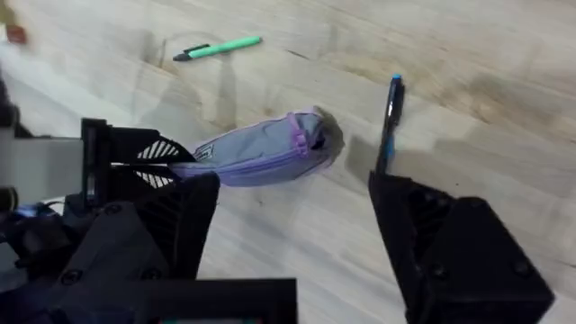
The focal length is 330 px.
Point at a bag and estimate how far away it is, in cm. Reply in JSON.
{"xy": [271, 152], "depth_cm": 35.0}
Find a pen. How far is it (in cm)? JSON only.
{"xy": [394, 103], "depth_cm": 37.6}
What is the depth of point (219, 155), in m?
0.401
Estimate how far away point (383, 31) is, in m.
0.378
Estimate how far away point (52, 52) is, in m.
0.603
